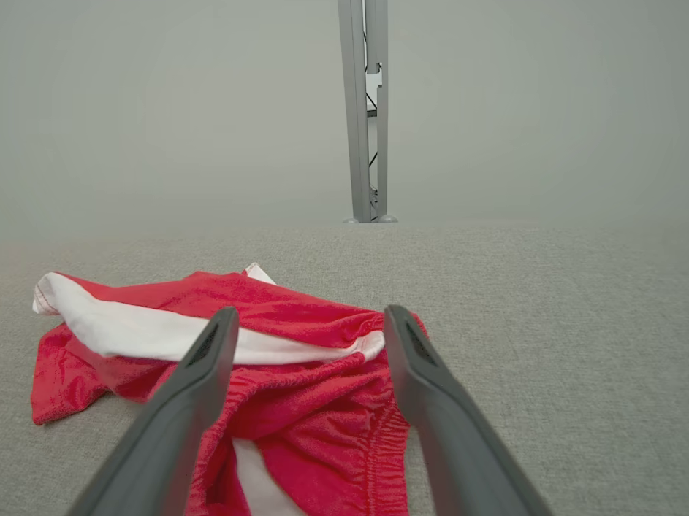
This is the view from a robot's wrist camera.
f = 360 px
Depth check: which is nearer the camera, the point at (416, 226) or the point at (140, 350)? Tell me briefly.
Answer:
The point at (140, 350), by the look of it.
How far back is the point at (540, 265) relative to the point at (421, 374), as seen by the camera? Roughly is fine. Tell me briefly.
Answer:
Around 0.24 meters, I think.
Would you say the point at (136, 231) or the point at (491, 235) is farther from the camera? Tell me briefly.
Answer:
The point at (136, 231) lies farther out.
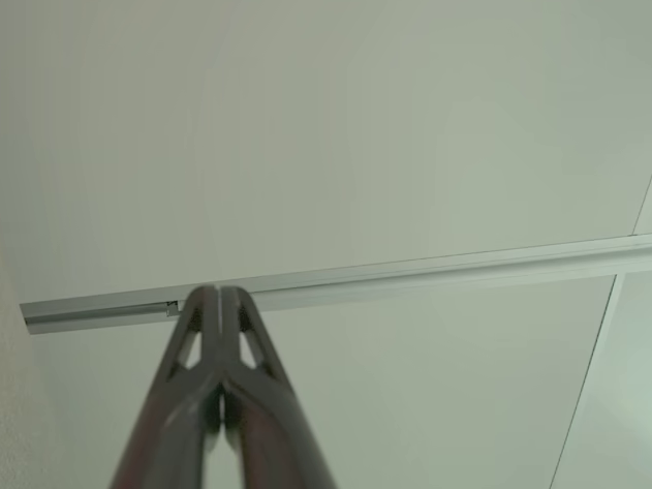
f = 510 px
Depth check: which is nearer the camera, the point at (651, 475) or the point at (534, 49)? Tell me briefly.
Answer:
The point at (534, 49), by the look of it.
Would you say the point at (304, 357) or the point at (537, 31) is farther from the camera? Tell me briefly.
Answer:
The point at (304, 357) lies farther out.
